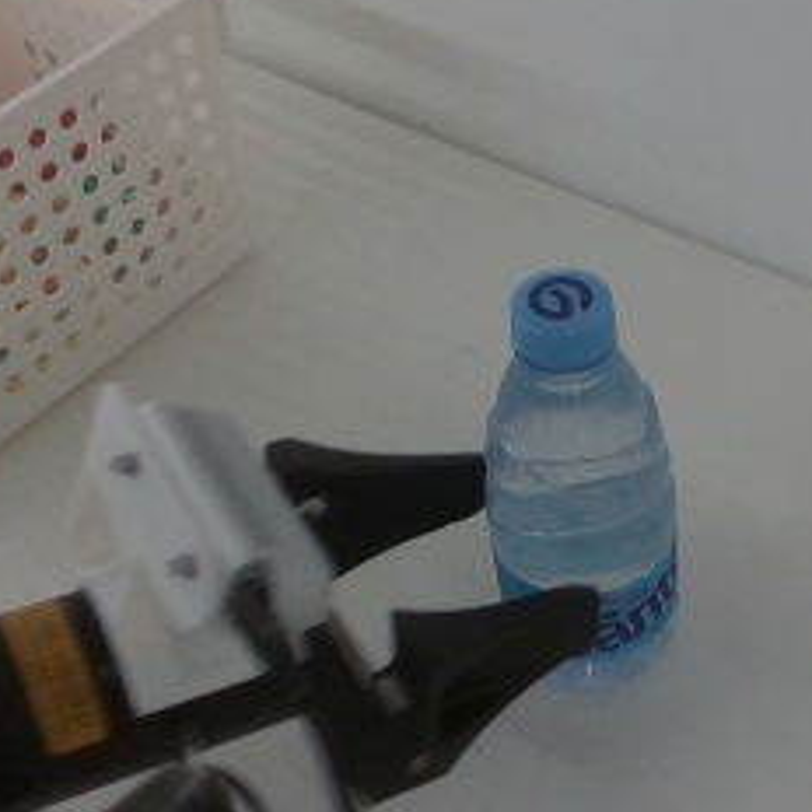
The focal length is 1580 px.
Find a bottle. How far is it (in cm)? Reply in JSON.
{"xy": [582, 484], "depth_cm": 49.9}
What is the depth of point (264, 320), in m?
0.72
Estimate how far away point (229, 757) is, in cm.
56.5
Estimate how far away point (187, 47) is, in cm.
63.6
